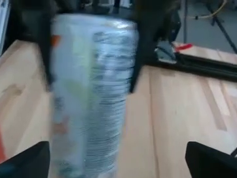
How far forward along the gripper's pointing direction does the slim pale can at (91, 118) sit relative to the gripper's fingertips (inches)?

1.5

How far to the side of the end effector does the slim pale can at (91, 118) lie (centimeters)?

left: 1.9

